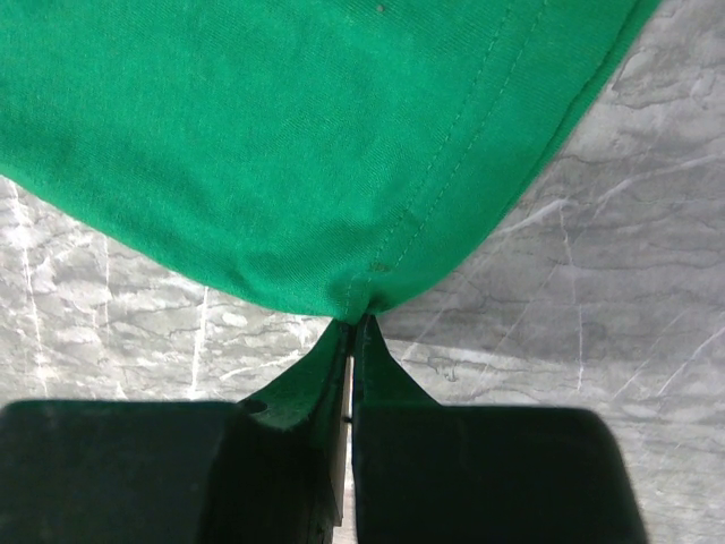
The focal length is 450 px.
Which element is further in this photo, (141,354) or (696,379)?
(141,354)

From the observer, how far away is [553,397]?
0.491 ft

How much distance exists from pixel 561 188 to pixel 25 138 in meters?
0.15

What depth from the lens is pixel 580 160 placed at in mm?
104

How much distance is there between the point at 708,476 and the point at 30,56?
0.25 meters

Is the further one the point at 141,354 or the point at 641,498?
the point at 141,354

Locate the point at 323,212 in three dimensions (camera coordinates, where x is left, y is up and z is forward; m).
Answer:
(0.014, 0.016, 0.127)

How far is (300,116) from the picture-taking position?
4.40 inches

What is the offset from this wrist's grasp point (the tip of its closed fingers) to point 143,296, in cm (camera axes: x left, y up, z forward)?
(8.3, 0.8, 2.2)

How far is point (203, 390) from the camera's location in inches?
7.84

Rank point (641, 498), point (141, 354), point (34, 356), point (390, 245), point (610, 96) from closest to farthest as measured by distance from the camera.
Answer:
point (610, 96), point (390, 245), point (641, 498), point (141, 354), point (34, 356)

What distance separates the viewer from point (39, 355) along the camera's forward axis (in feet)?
0.71

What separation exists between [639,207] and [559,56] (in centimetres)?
4.2

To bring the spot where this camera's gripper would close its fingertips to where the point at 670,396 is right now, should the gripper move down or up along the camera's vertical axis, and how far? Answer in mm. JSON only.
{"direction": "down", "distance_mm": 21}

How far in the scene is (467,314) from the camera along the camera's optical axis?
13.8 centimetres

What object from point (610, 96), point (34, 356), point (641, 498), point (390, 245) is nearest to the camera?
point (610, 96)

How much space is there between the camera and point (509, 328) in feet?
0.45

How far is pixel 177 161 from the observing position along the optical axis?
12.7 cm

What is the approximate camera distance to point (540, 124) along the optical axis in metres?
0.10

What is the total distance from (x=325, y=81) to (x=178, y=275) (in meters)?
0.09

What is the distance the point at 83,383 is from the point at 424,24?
0.758 feet

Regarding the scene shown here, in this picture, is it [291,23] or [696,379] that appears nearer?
[291,23]

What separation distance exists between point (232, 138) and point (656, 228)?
11.1 cm

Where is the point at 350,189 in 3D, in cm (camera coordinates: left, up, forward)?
(0.6, 2.2, 12.1)

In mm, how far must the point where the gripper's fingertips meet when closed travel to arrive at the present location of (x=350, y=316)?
7

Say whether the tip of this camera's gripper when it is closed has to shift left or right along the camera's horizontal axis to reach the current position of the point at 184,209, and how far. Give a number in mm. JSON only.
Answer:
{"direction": "left", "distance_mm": 52}

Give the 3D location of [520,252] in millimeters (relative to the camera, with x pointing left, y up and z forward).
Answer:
(-41, 5, 121)
